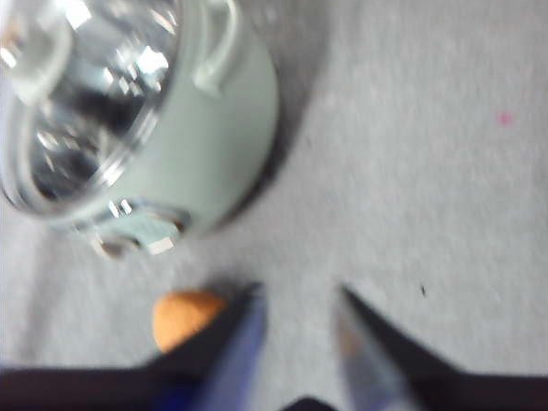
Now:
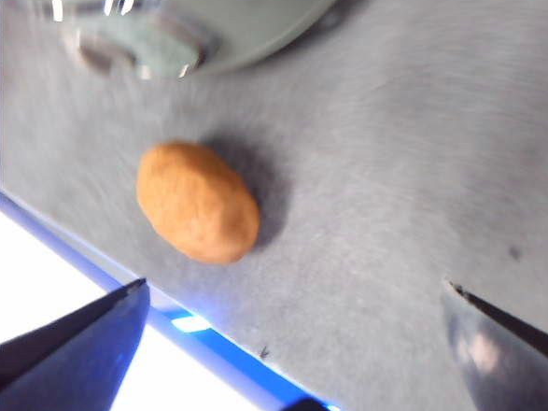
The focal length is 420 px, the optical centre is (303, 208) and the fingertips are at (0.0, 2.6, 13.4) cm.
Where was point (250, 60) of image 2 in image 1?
[215, 220]
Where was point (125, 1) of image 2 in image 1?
[123, 207]
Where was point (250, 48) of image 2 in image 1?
[211, 212]
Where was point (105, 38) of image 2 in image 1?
[117, 233]
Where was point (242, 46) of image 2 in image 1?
[204, 212]
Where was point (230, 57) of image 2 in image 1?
[200, 222]
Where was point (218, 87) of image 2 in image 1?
[204, 246]
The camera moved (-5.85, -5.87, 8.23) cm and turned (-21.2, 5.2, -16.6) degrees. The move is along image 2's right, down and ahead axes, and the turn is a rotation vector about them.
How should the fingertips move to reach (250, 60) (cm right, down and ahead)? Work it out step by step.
In image 1: (215, 220)
Lens distortion: small
With the camera's turn undone = (215, 220) rotated by (21.2, -5.2, 16.6) degrees = (191, 24)
Shift in x = 191 - 250 = -59 px
Pixels from centre = 191 - 303 = -112 px
Depth = (focal length × move right - pixels from centre × move ahead) / shift = (420 × (-5.85) - (-112) × 8.23) / (-59) = (-2457 - (-921.76)) / (-59) = -1535.24 / (-59) = 26.0 cm
Right of the camera = (x - centre x) × depth / focal length = (250 - 303) × 26.0 / 420 = -3.3 cm
Down from the camera = (y - centre y) × depth / focal length = (60 - 208) × 26.0 / 420 = -9.2 cm
Offset = (right, down, depth) - fingertips = (-3.3, -9.2, 26.0) - (0.0, 2.6, 13.4) = (-3.3, -11.8, 12.6) cm
Would closing now pinch that exact spot? no
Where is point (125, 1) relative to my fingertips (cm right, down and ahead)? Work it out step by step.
In image 1: (123, 207)
Lens distortion: small
With the camera's turn undone = (123, 207) rotated by (21.2, -5.2, 16.6) degrees = (89, -26)
Shift in x = 89 - 125 = -36 px
Pixels from centre = 89 - 303 = -214 px
Depth = (focal length × move right - pixels from centre × move ahead) / shift = (420 × (-5.85) - (-214) × 8.23) / (-36) = (-2457 - (-1761.22)) / (-36) = -695.78 / (-36) = 19.3 cm
Right of the camera = (x - centre x) × depth / focal length = (125 - 303) × 19.3 / 420 = -8.2 cm
Down from the camera = (y - centre y) × depth / focal length = (1 - 208) × 19.3 / 420 = -9.5 cm
Offset = (right, down, depth) - fingertips = (-8.2, -9.5, 19.3) - (0.0, 2.6, 13.4) = (-8.2, -12.1, 5.9) cm
Would closing now pinch that exact spot? no
